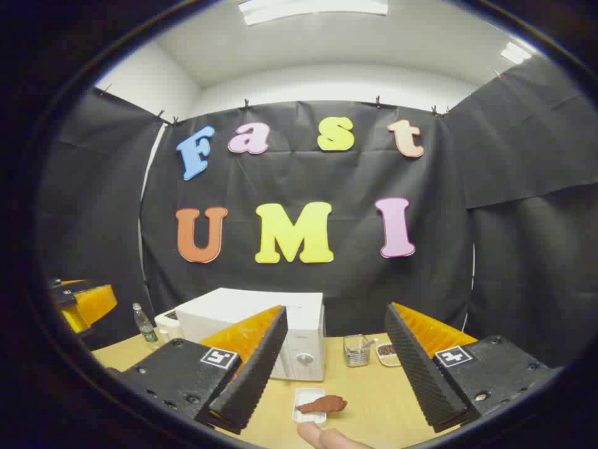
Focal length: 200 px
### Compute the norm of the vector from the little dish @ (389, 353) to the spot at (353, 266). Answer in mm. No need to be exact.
431 millimetres

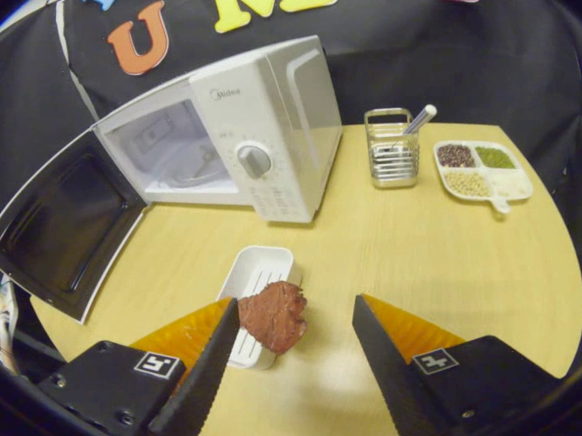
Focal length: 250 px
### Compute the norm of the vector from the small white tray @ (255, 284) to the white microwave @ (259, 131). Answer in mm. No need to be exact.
182 millimetres

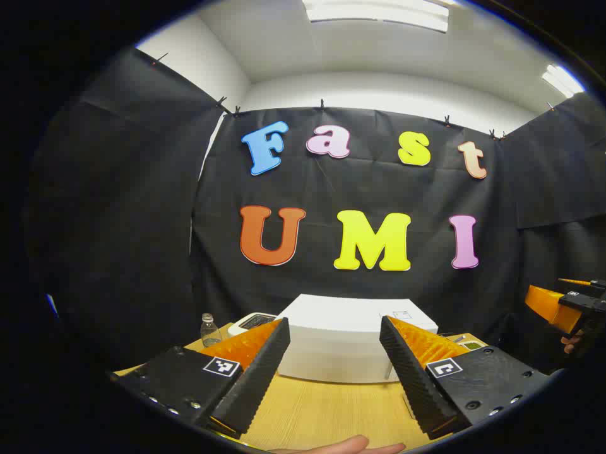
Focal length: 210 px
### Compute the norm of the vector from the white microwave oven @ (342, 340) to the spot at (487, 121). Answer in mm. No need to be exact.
1792 millimetres

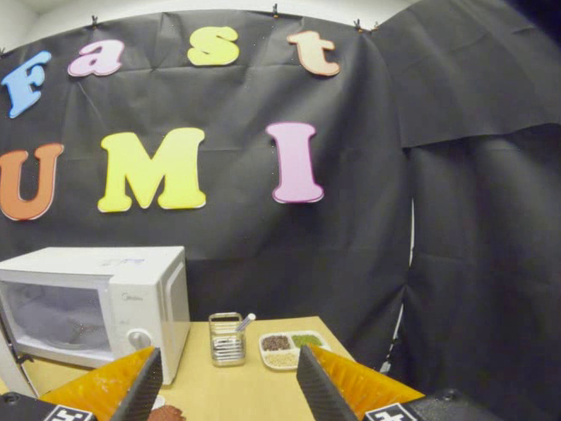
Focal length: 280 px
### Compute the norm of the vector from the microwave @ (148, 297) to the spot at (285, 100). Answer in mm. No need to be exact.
812 millimetres

